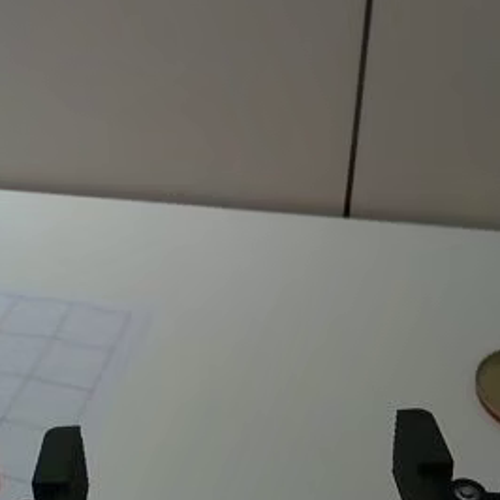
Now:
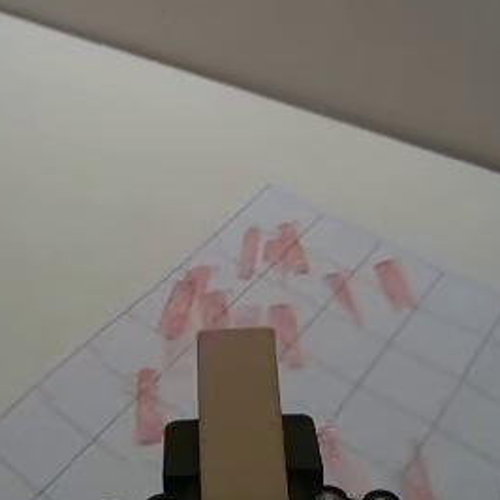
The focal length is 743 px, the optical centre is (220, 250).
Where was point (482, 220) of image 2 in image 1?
[53, 247]
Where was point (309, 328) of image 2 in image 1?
out of view
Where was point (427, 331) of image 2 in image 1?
[1, 347]
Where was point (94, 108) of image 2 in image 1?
out of view
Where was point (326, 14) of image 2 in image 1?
out of view
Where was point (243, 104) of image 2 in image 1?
out of view
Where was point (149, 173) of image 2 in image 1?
out of view
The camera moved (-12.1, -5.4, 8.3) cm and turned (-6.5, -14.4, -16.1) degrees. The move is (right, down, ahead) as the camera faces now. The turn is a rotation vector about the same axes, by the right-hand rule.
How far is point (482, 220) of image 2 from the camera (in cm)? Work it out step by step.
Same point in image 1: (53, 247)
Lens distortion: small
With the camera's turn undone = (53, 247) rotated by (6.5, 14.4, 16.1) degrees = (259, 144)
Shift in x = 259 − 482 = -223 px
Pixels from centre = 259 − 220 = 39 px
Depth = (focal length × move right − pixels from centre × move ahead) / shift = (743 × (-12.1) − 39 × 8.3) / (-223) = (-8990.3 − 323.7) / (-223) = -9314 / (-223) = 41.8 cm
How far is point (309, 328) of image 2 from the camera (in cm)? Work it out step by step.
Same point in image 1: out of view, so can't triangulate
Depth by eye ≈ 36.0 cm
